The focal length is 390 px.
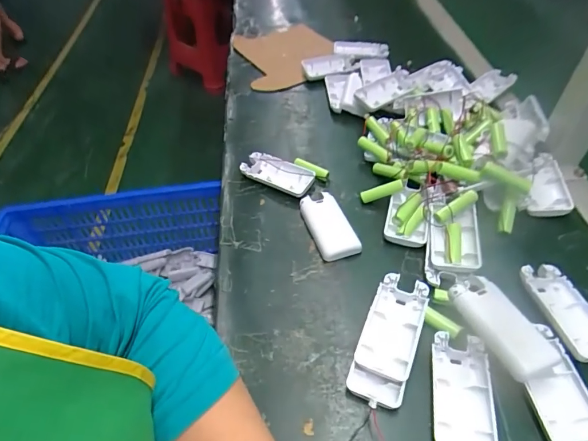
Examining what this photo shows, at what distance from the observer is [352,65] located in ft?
2.036

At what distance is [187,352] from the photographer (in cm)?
29.3

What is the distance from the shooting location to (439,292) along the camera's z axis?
15.25 inches

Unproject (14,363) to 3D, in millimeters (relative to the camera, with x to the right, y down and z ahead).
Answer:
(-130, 67, 175)

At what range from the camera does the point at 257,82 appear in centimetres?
65.1

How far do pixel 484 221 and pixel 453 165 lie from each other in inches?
2.86

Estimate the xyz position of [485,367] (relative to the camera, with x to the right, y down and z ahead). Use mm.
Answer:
(160, 123, 343)

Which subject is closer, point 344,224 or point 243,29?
point 344,224

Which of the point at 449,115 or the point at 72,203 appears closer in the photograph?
the point at 449,115

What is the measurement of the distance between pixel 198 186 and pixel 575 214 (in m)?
0.763

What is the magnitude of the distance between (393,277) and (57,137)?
1854mm

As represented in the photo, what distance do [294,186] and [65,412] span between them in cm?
36.1

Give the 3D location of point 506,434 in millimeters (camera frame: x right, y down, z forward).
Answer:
(164, 166, 317)

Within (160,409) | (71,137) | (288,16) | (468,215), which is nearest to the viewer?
(160,409)

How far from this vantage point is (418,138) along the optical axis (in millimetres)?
485

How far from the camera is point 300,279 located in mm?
417

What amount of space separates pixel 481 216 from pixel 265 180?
25.3 centimetres

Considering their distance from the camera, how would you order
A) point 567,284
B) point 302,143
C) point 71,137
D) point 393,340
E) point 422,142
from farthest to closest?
point 71,137 > point 302,143 > point 422,142 > point 567,284 > point 393,340

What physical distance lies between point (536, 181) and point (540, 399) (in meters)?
0.254

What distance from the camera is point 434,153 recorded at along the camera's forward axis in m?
0.471

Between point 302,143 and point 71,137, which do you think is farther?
point 71,137

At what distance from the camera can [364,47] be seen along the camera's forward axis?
687mm

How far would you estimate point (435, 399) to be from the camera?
12.91 inches
